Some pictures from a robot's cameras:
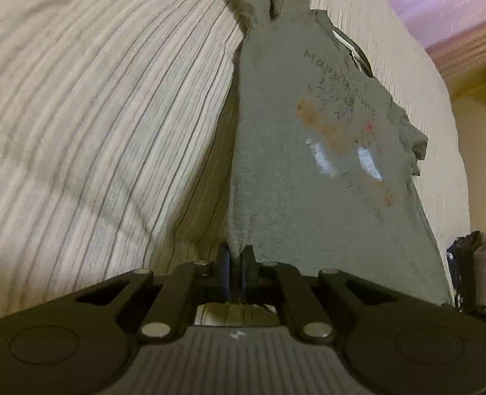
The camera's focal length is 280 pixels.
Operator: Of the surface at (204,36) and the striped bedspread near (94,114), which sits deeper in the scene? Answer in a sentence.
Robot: Checking the surface at (204,36) against the striped bedspread near (94,114), the farther from the camera turns out to be the surface at (204,36).
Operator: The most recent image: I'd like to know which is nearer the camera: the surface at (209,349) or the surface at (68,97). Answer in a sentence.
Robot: Comparing the surface at (209,349) and the surface at (68,97), the smaller distance from the camera belongs to the surface at (209,349).
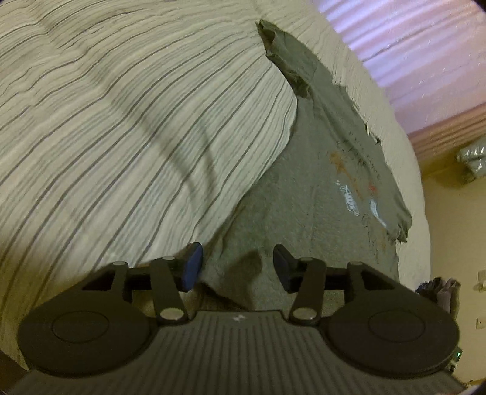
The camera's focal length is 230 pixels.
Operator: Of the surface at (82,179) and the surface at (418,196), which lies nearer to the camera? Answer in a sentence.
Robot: Comparing the surface at (82,179) with the surface at (418,196), the nearer to the camera is the surface at (82,179).
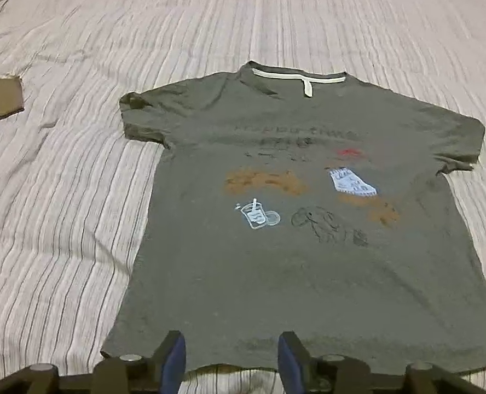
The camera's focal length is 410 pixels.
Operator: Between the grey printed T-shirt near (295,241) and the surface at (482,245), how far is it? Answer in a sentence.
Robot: The real-world distance between the surface at (482,245) and the grey printed T-shirt near (295,241) is approximately 28.0 centimeters.
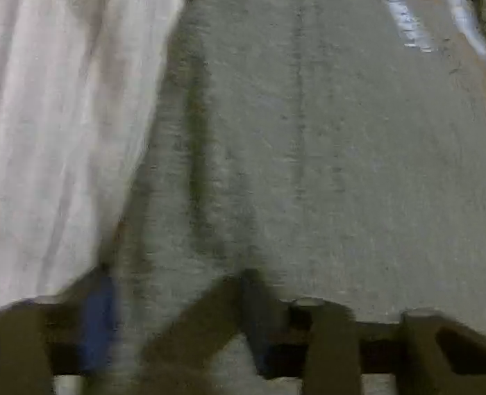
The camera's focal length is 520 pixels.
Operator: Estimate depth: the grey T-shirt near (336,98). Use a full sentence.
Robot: The distance from the camera to the grey T-shirt near (336,98) comes out to 20.3 centimeters.
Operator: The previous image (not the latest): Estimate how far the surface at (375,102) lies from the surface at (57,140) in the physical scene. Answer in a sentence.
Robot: Measured point to point, the surface at (57,140) and the surface at (375,102) are 58.1 centimeters apart.
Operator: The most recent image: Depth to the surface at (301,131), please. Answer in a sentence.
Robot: Looking through the camera, the surface at (301,131) is about 18.3 centimeters away.
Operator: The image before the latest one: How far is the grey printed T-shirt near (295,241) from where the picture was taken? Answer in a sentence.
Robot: Along the camera's viewing axis, the grey printed T-shirt near (295,241) is 51.2 centimeters out.
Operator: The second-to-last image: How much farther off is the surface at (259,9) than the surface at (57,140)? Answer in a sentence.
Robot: Subtracting the depth of the surface at (57,140) from that of the surface at (259,9) gives 34.7 centimeters.
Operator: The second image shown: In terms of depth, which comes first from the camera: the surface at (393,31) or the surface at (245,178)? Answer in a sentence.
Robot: For the surface at (393,31) versus the surface at (245,178), closer to the camera is the surface at (245,178).
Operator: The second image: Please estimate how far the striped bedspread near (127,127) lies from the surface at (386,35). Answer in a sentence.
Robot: The 3D distance between the striped bedspread near (127,127) and the surface at (386,35) comes to 182.3 centimeters.
